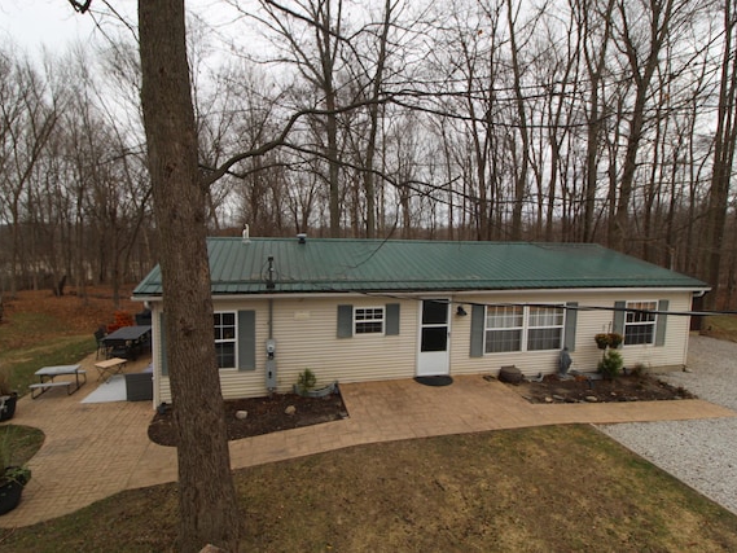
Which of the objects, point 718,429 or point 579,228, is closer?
point 718,429

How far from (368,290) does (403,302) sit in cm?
95

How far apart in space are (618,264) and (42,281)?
1385 inches

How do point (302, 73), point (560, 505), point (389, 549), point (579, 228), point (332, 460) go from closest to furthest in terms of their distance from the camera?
point (389, 549)
point (560, 505)
point (332, 460)
point (302, 73)
point (579, 228)

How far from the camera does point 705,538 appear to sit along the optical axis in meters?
4.12

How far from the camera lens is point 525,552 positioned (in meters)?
3.87

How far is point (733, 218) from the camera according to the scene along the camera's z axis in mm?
21103

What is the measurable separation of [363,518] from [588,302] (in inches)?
314

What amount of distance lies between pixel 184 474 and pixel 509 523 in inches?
145

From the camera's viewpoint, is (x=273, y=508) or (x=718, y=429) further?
(x=718, y=429)

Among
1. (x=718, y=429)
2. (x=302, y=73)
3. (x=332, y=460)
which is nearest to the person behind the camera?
(x=332, y=460)

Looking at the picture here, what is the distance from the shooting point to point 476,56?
12.7ft

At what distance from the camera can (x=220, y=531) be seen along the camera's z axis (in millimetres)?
3715

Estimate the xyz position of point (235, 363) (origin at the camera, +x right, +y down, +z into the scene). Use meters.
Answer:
(-2.84, 1.85, 7.69)

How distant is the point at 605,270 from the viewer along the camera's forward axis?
398 inches

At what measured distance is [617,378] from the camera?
9213 mm

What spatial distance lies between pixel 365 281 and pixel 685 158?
19913 mm

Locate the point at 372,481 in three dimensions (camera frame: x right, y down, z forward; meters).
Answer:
(0.05, 2.81, 4.96)

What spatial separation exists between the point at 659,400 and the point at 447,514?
6.67 meters

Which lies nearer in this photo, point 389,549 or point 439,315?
point 389,549

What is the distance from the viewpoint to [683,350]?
1013 cm

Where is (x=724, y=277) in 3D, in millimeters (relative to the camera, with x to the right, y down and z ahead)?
(25144, 106, 25733)

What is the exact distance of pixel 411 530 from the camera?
4.11m
